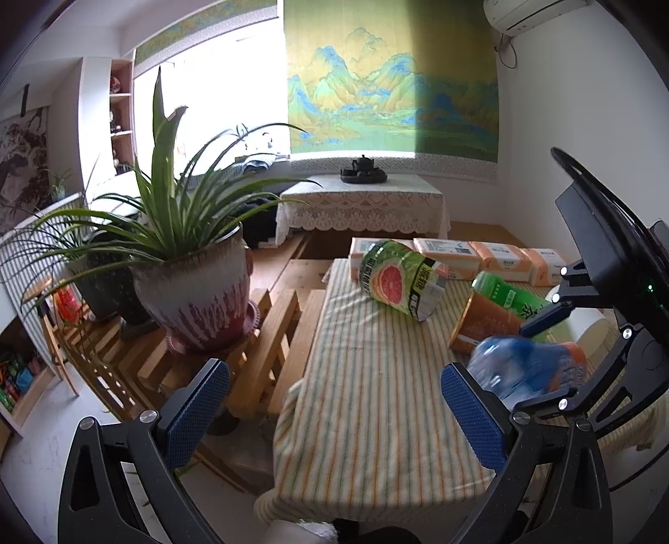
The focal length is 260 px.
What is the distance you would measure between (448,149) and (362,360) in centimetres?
169.6

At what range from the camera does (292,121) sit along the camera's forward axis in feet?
4.84

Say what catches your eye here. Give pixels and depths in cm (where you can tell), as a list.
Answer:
- slatted wooden rack (268, 335): 35.1 cm
- long-leaved green plant (171, 213)
- bench (368, 398): 23.0 cm

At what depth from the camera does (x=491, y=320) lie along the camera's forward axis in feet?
0.74

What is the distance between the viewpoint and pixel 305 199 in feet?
3.52

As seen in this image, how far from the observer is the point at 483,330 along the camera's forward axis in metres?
0.23

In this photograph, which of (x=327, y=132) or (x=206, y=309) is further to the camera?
(x=327, y=132)

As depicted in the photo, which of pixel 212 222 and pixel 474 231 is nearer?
pixel 212 222

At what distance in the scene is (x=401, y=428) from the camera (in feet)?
0.65

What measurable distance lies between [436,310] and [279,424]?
0.25 metres

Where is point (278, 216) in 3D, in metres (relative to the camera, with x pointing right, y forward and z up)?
(-0.255, 1.106, 0.303)

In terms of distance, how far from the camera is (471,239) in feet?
4.54

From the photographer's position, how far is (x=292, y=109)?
1427mm

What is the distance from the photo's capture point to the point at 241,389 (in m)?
0.27

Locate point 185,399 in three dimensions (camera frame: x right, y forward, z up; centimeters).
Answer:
(-5.3, 7.4, -4.1)

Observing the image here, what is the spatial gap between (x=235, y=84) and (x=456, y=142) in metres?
2.10

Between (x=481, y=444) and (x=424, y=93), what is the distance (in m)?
1.84

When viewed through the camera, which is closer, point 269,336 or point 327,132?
point 269,336
